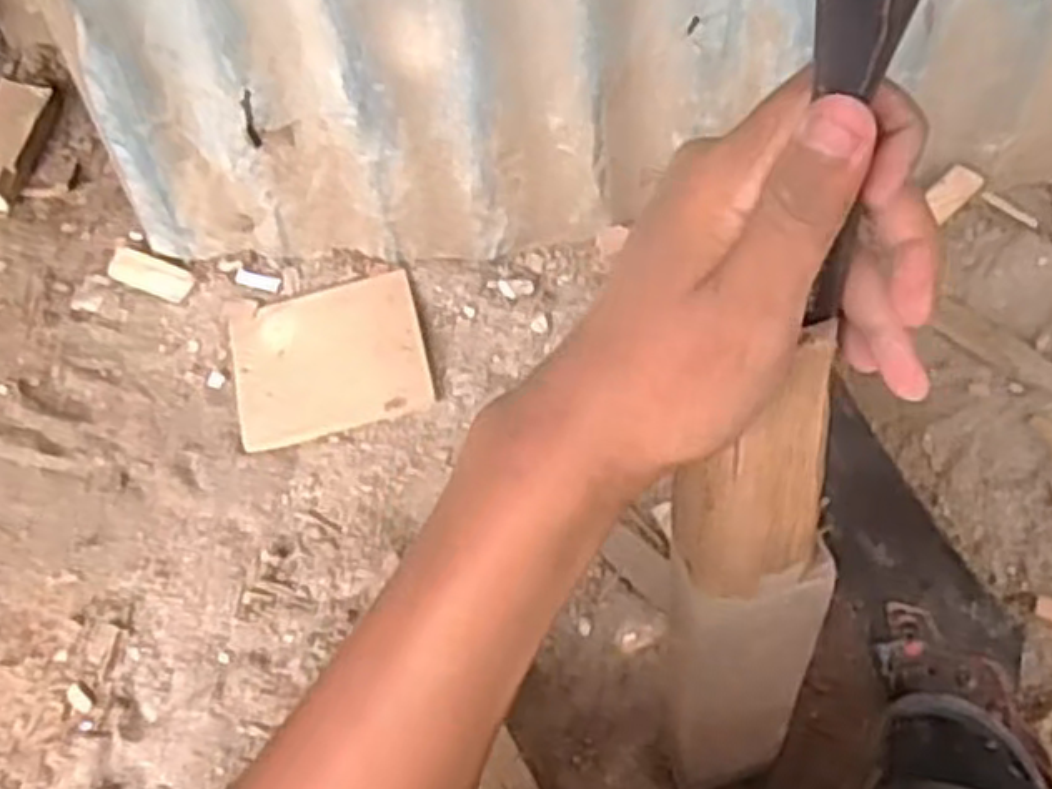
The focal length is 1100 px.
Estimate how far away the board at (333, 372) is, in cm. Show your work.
Edges: (234, 390), (425, 338)
Physical size ≈ 14.8 cm
Size in pixels = sqrt((425 - 234)^2 + (390 - 338)^2) = 198 px
Depth = focal length * physical size / size in pixels = 1100 * 14.8 / 198 = 82.2 cm
